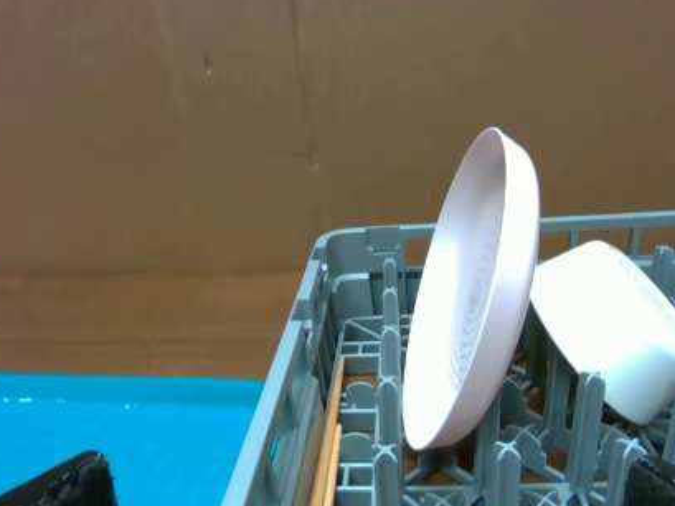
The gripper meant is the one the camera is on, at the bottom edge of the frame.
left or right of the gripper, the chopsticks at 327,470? left
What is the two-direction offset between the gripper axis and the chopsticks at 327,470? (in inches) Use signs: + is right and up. (-1.0, -6.4)
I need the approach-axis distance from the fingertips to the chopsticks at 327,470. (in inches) 6.8
